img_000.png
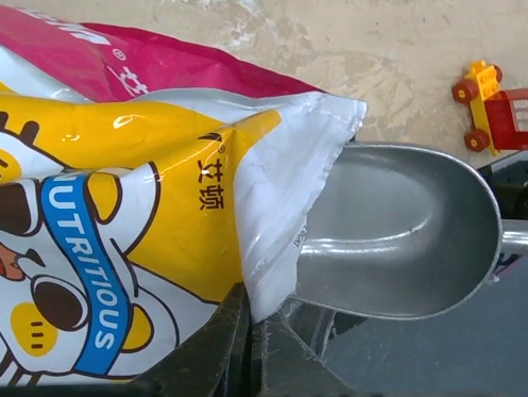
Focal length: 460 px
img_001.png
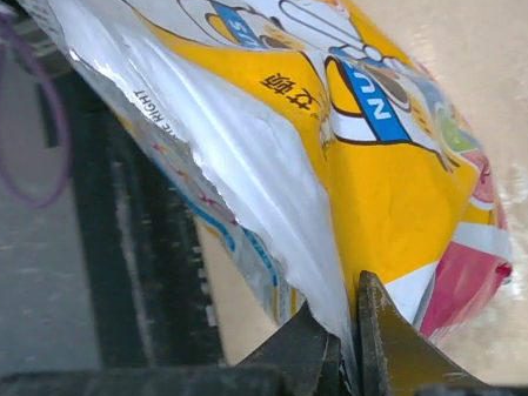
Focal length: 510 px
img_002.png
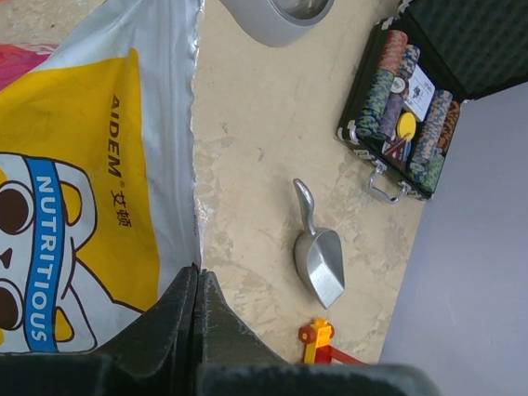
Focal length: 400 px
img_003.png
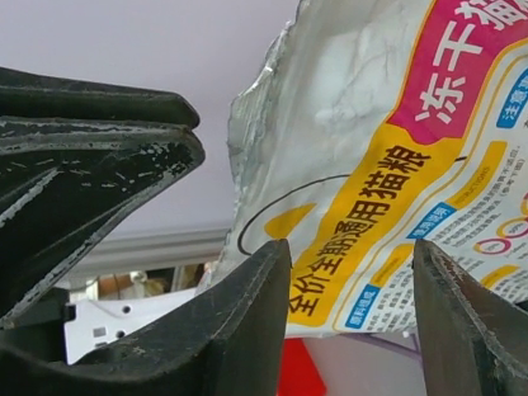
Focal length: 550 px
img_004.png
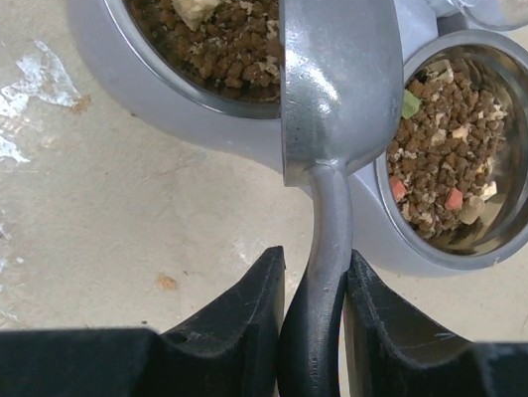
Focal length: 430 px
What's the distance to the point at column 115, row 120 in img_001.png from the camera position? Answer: About 49.6 centimeters.
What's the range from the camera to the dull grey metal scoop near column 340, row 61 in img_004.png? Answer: About 12.0 centimeters.
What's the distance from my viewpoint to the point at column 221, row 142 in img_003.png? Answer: About 69.7 centimeters.
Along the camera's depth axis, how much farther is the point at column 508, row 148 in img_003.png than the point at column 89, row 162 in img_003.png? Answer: About 4.1 centimeters.
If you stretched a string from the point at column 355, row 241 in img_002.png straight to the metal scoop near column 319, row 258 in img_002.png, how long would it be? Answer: About 14.1 centimeters.
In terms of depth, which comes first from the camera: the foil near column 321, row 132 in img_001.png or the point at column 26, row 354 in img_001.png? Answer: The foil near column 321, row 132 in img_001.png.
